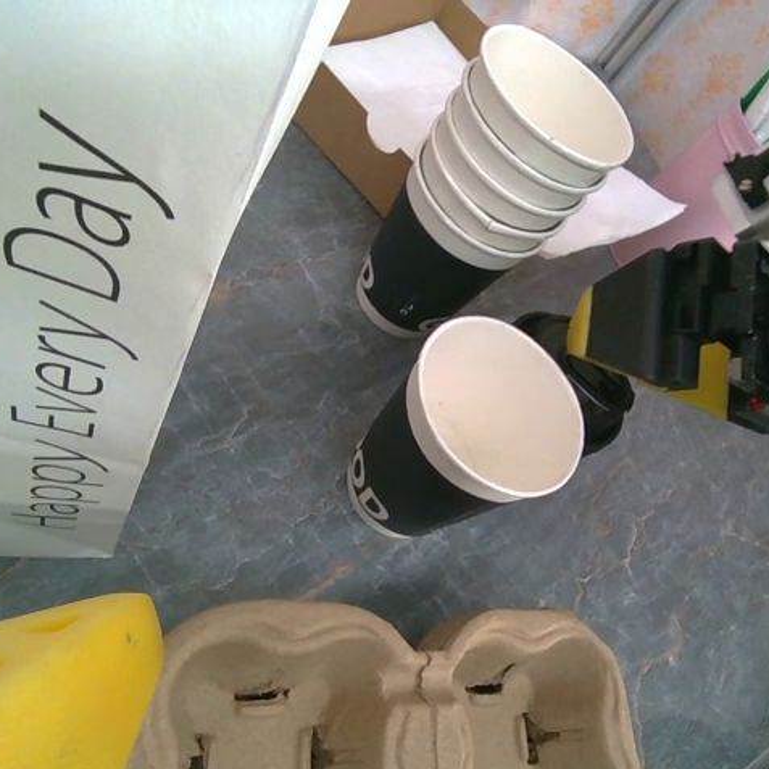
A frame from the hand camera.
Decreasing the gripper's distance from the brown pulp cup carrier at pixel (273,685) requires a lateral move to the left.
best vertical move in the frame to get closer to the brown pulp cup carrier at pixel (273,685): down
In image terms, to be aligned with the gripper, the white paper bag at pixel (115,128) must travel to the right.
Looking at the image, the brown pulp cup carrier at pixel (273,685) is positioned relative to the white paper bag at pixel (115,128) in this vertical direction: down.
